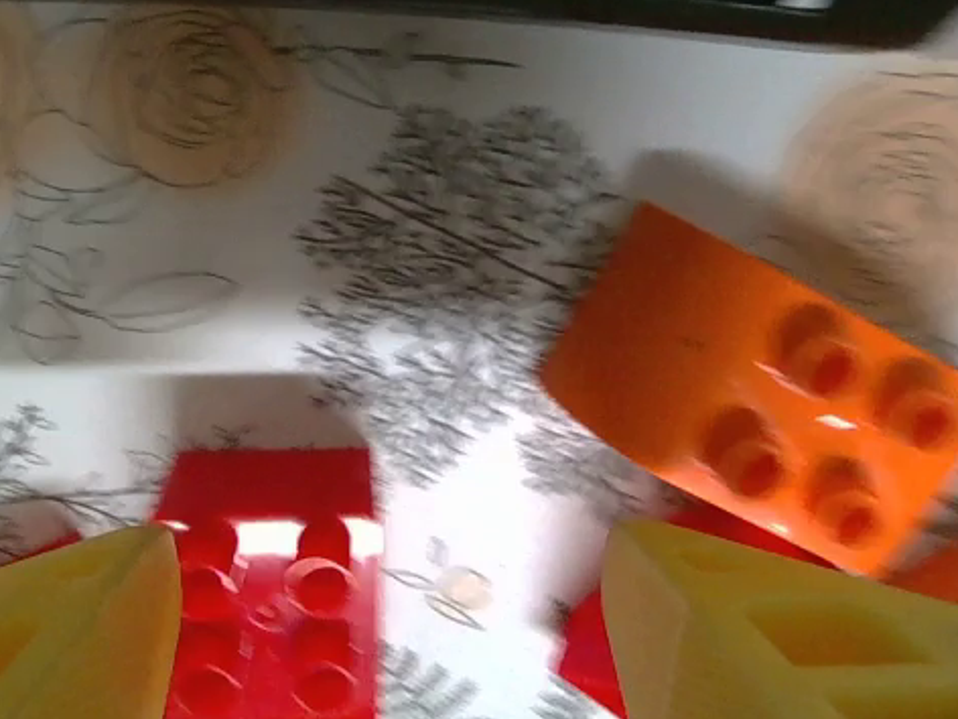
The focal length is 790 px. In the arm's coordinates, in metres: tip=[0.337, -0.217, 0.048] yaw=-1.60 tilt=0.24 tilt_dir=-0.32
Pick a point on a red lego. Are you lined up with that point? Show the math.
Red lego: at (277, 527)
Going straight down, the gripper lands at: (379, 471)
Offset right in the image: about -0.015 m
Offset up in the image: about -0.003 m
Image right, in the arm's axes = (cos(yaw), sin(yaw)) = (cos(-1.60), sin(-1.60)) = (-0.029, -1.000)
Image up, in the arm's axes = (-sin(yaw), cos(yaw)) = (1.000, -0.029)
Move = offset right * image right + offset up * image up = -0.015 * (-0.029, -1.000) + (-0.003) * (1.000, -0.029) = (-0.003, 0.015) m
Target = tip + move = (0.337, -0.217) + (-0.003, 0.015) = (0.334, -0.202) m
Distance to move = sqrt((-0.003)^2 + 0.015^2) = 0.015 m
Lined up (within 0.02 m)? 0.015 < 0.02, so yes
